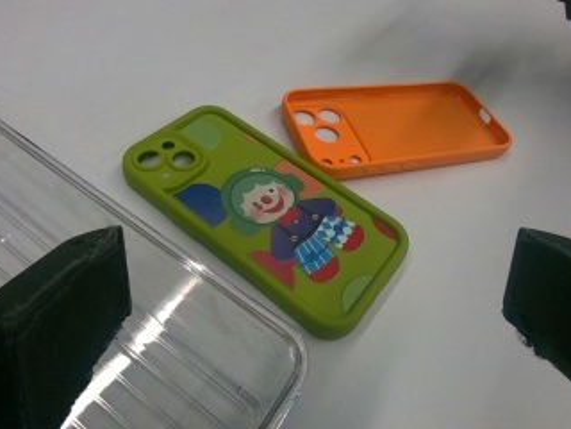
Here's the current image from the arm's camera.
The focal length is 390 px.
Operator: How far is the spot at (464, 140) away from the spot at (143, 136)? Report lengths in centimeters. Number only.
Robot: 22.0
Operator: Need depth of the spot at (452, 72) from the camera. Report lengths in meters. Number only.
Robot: 0.335
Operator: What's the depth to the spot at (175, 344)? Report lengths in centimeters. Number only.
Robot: 16.5
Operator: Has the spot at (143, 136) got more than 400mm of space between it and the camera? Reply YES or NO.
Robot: NO
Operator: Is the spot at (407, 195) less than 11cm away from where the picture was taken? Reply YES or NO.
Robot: NO
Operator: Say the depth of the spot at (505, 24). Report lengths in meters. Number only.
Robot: 0.406
